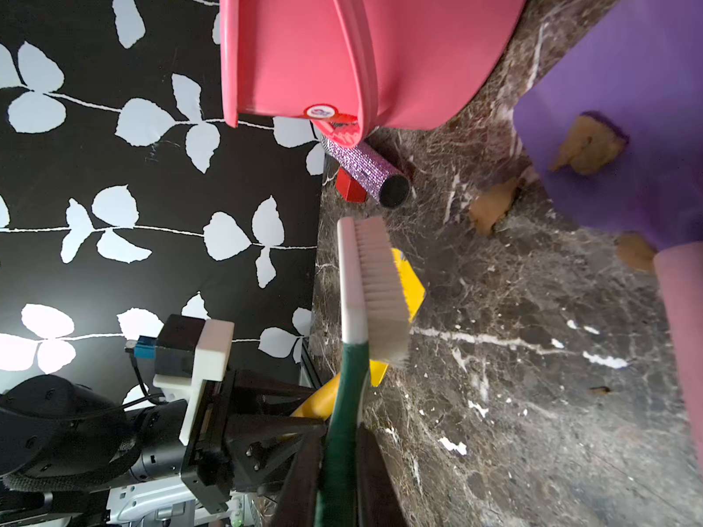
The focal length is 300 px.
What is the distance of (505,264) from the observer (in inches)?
7.94

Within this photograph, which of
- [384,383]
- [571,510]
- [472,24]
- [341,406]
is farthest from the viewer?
[384,383]

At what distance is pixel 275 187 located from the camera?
2.175 ft

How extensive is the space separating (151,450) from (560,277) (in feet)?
1.03

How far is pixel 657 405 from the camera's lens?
129mm

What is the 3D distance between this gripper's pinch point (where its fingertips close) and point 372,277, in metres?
0.06

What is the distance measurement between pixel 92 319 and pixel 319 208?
0.53m

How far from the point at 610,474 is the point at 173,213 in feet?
2.29

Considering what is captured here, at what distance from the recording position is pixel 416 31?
18.7 cm

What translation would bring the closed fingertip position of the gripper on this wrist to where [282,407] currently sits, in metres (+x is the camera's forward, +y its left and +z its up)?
(0.183, 0.062, -0.076)

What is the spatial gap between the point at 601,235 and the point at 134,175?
27.84 inches

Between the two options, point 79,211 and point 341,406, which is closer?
point 341,406

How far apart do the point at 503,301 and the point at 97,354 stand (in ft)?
2.49

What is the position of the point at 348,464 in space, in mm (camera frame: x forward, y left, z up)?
(79, 1, -51)

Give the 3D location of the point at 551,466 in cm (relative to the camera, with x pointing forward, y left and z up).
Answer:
(16.6, -11.0, -10.4)

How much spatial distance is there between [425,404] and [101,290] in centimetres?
65.5

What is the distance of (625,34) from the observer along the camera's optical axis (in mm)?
134

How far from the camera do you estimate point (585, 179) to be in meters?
0.15

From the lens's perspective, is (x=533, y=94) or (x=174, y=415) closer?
(x=533, y=94)

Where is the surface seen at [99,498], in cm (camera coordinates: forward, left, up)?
(25.9, 23.7, -20.6)

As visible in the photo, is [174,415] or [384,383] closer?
[174,415]

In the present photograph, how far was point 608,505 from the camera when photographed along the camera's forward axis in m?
0.14

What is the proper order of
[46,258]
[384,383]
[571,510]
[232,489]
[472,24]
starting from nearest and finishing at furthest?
[571,510] < [472,24] < [232,489] < [384,383] < [46,258]

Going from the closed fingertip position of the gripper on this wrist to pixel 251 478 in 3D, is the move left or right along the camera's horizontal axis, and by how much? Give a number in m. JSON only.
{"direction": "left", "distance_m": 0.080}

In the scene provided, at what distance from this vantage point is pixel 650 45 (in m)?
0.13

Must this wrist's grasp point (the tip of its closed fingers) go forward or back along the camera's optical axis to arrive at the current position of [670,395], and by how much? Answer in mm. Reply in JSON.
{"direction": "forward", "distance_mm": 32}

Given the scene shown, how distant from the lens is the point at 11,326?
20.82 inches
